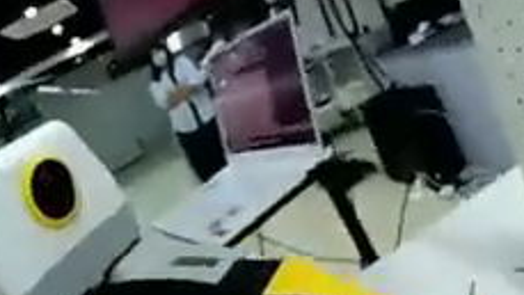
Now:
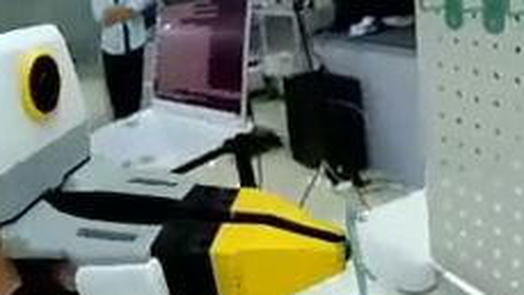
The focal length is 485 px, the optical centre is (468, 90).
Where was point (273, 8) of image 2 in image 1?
[329, 43]
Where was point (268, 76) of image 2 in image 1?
[345, 110]
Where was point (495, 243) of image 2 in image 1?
out of view
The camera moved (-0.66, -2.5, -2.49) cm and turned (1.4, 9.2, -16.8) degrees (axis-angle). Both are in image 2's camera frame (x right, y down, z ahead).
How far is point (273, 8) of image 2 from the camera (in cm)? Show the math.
In image 1: (329, 43)
Lens distortion: too large to triangulate
Estimated depth ≈ 566.8 cm
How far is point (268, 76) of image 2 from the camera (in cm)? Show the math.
In image 1: (345, 110)
Lens distortion: too large to triangulate
Estimated depth ≈ 460.4 cm
